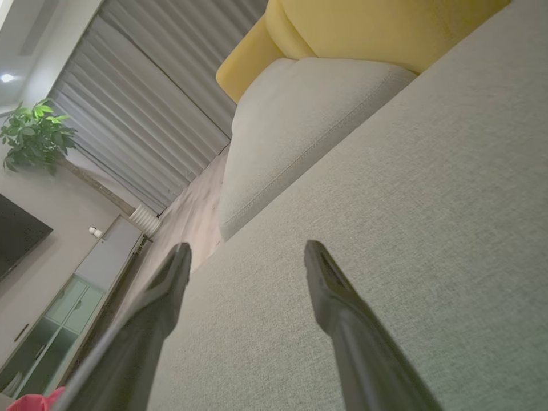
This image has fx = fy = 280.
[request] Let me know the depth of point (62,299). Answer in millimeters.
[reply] 1947 millimeters
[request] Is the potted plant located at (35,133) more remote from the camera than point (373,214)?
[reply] Yes
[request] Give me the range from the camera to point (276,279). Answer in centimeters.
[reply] 29.0 centimeters
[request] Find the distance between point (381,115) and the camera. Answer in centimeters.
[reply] 40.9 centimeters
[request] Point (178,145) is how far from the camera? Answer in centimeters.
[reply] 385.9 centimeters
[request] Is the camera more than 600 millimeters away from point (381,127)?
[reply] No
